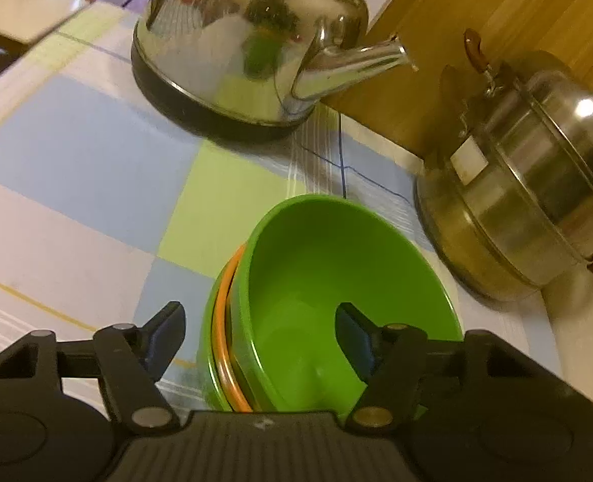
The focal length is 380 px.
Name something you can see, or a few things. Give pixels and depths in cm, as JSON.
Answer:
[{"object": "stacked steamer pot", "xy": [534, 180], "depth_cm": 34.8}, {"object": "steel kettle", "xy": [251, 23], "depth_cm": 27.9}]

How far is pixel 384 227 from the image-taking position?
0.224 meters

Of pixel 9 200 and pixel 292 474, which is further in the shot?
pixel 9 200

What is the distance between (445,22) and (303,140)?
26.8 cm

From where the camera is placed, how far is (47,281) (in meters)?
0.206

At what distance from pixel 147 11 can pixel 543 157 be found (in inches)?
17.20

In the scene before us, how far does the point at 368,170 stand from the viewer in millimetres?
497

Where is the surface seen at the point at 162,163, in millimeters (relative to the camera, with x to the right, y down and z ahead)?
(-117, -68, 314)

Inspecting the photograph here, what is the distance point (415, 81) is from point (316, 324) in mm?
427

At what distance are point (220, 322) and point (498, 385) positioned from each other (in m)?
0.117

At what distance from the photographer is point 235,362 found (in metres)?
0.147

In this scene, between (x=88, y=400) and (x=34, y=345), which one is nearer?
(x=34, y=345)

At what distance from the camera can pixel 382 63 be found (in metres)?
0.270

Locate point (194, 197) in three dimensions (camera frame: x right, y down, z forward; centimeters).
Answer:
(-8.7, -3.7, 31.3)

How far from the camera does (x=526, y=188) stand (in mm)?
356

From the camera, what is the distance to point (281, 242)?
203mm

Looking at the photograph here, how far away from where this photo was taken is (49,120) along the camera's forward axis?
267mm

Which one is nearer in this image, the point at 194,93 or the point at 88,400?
the point at 88,400
